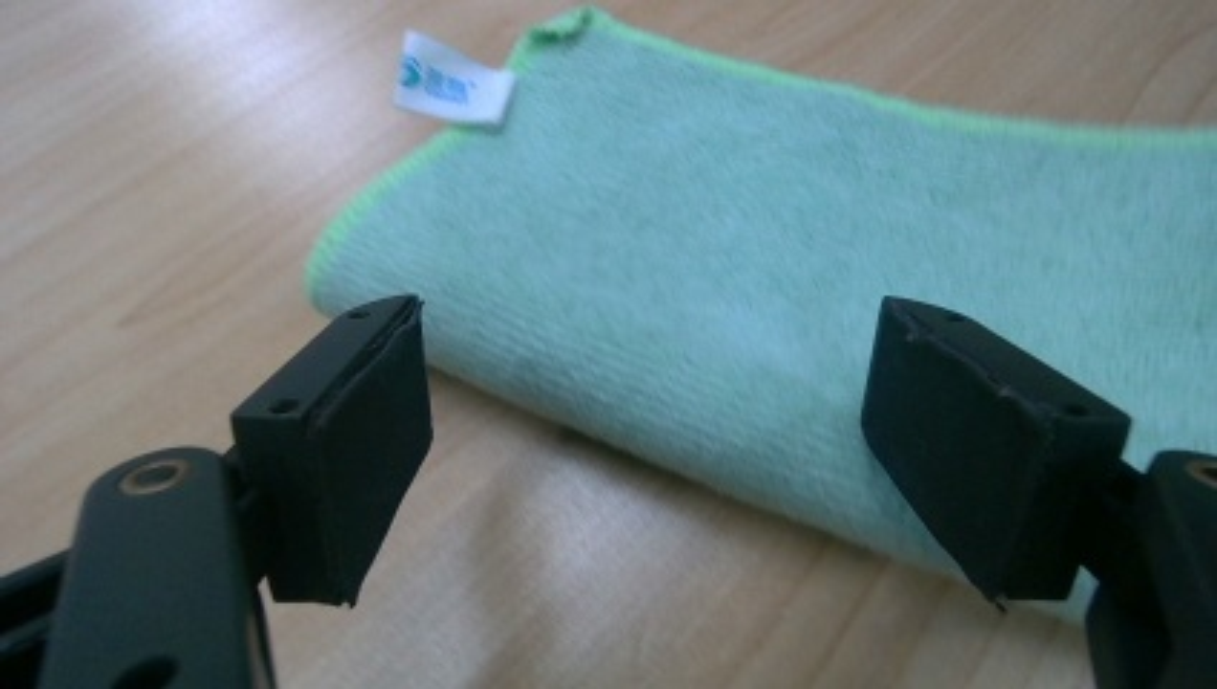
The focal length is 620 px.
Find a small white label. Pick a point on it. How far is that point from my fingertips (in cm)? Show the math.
Where the fingertips would meet: pixel (665, 380), depth: about 11.2 cm
Small white label: pixel (449, 90), depth: about 17.0 cm
Forward = object depth - fingertip depth = 17.0 - 11.2 = 5.8 cm
Right of the fingertips: about -5.4 cm
Down from the fingertips: about -7.6 cm
Distance = sqrt(forward^2 + right^2 + down^2) = sqrt(5.8^2 + (-5.4)^2 + (-7.6)^2) = 11.0 cm
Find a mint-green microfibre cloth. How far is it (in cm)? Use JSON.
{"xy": [652, 242], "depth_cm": 14.7}
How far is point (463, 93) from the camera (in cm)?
17.0
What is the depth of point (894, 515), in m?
0.11
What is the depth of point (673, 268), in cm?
14.3
